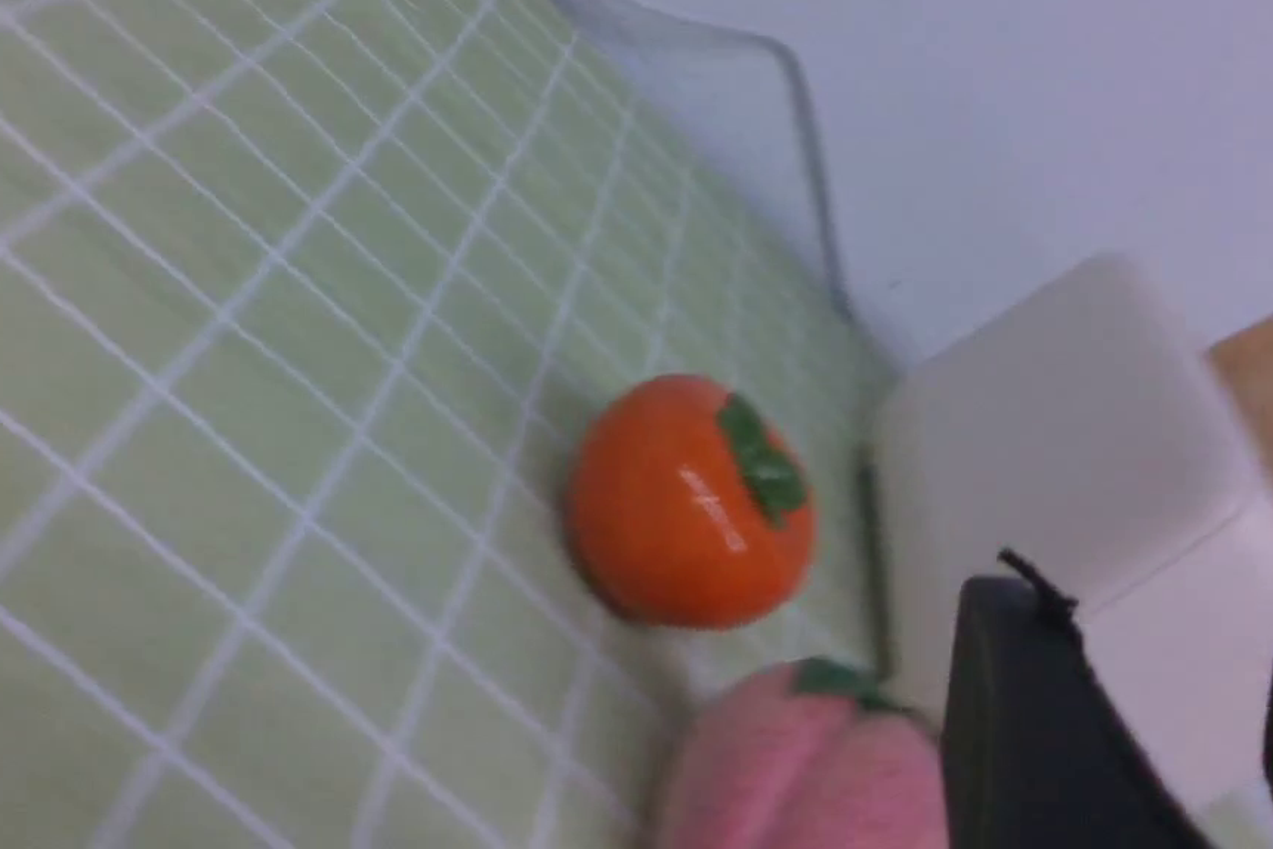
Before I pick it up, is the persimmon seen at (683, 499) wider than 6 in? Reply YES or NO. NO
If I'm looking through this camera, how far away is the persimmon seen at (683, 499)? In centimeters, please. 37.5 cm from the camera.
